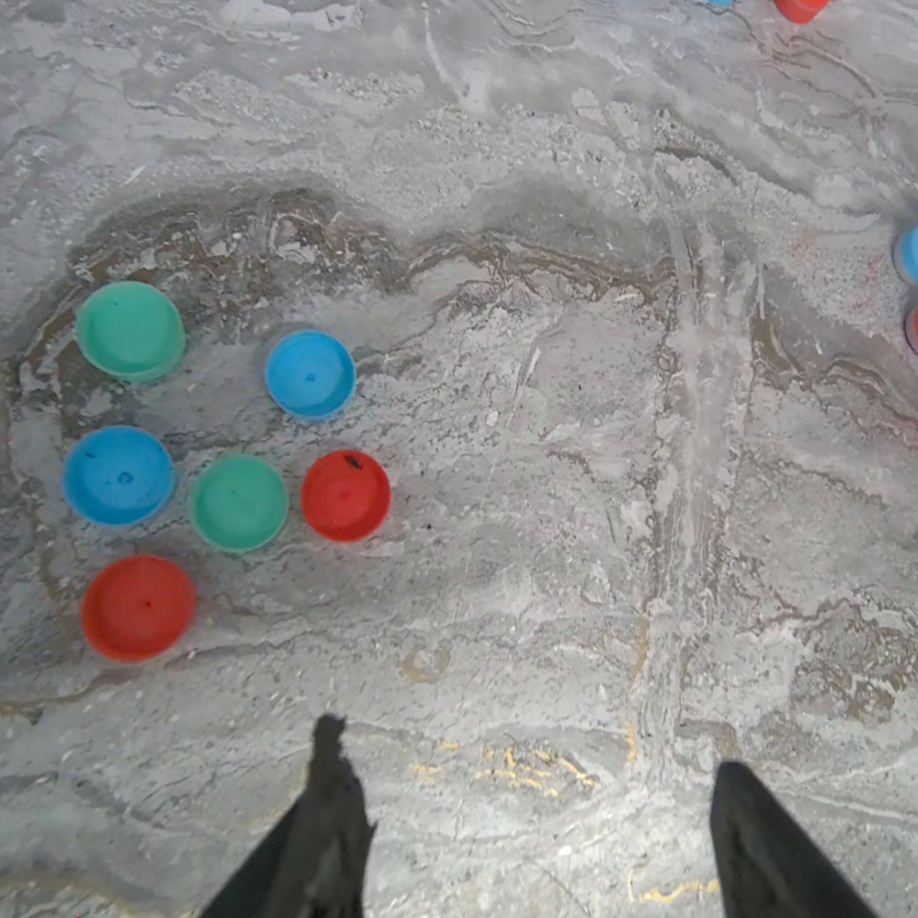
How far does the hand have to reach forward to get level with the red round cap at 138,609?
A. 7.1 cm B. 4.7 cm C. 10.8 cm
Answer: A
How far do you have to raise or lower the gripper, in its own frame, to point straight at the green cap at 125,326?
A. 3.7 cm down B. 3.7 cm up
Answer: B
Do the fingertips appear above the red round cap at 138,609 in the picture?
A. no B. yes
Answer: A
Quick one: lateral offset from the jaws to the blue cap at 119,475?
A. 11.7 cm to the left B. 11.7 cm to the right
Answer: A
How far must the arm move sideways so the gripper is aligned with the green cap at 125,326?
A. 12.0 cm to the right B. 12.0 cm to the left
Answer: B
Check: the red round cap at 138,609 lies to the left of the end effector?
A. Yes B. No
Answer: A
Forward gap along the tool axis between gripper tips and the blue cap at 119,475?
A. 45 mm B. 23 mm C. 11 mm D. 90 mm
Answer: D
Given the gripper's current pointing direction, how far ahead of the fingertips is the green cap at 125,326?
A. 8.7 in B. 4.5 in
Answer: B
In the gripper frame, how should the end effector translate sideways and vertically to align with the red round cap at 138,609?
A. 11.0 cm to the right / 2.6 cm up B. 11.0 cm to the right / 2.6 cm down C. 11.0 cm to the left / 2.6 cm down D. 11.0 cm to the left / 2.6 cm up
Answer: C
